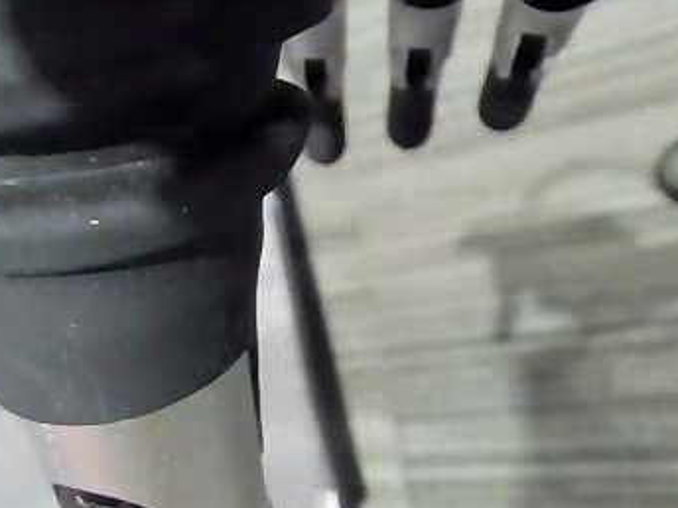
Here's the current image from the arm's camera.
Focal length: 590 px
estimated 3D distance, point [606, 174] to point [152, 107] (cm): 52.9
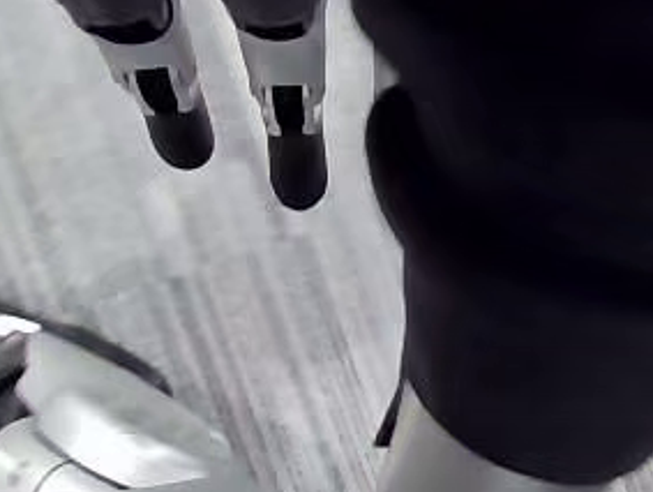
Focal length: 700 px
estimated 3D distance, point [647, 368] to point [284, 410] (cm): 53.1
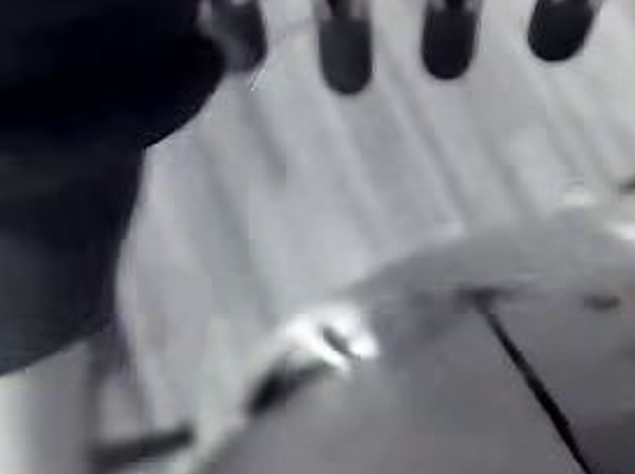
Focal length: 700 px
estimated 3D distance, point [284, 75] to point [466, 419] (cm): 63.1
